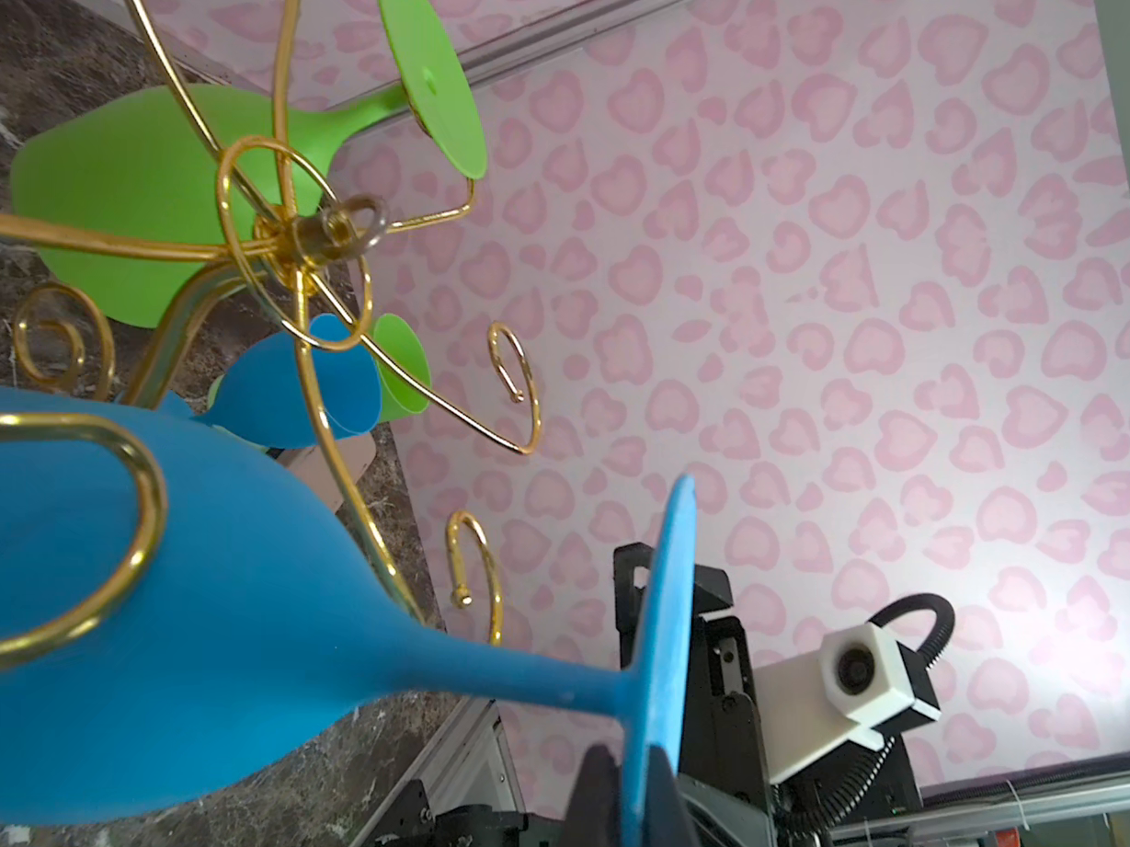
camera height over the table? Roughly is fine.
The camera is at 43cm.

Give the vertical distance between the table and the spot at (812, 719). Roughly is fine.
It's 43cm up.

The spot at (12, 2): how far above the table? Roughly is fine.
It's 0cm up.

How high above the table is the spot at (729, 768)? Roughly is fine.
Its height is 39cm.

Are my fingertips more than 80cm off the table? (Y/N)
N

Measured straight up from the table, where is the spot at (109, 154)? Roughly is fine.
It's 22cm up.

